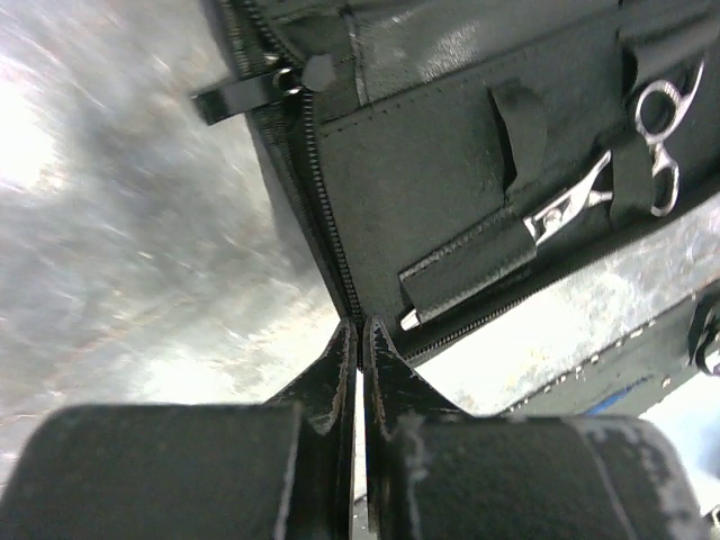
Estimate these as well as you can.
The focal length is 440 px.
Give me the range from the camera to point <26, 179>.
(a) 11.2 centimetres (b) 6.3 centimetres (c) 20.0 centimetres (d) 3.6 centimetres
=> a
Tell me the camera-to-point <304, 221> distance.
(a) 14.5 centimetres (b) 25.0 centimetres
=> a
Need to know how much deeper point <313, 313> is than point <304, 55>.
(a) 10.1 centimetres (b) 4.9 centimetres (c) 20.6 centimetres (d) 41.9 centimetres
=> b
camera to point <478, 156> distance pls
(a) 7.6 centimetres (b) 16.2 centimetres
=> b
